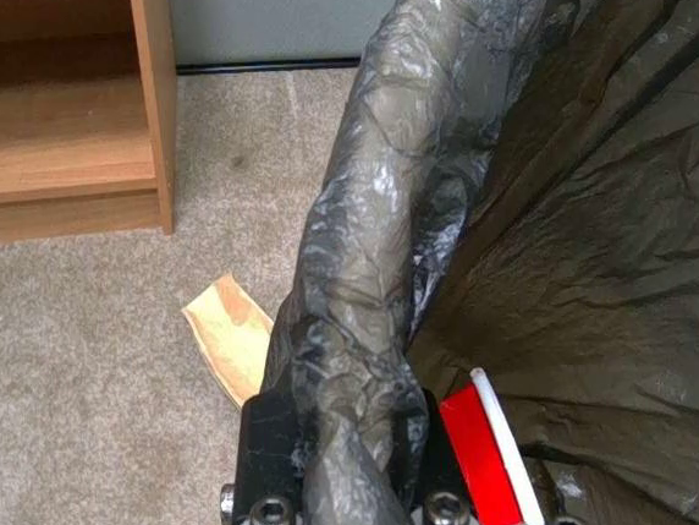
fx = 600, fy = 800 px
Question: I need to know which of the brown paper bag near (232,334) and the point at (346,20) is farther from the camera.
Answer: I'd go with the point at (346,20).

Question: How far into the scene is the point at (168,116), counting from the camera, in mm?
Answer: Looks like 772 millimeters.

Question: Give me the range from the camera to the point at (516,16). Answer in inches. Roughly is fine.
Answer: 6 inches.

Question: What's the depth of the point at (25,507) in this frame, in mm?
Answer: Roughly 526 millimeters.

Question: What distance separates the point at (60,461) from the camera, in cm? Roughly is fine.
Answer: Its depth is about 56 centimeters.

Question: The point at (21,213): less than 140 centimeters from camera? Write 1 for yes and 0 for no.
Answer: 1

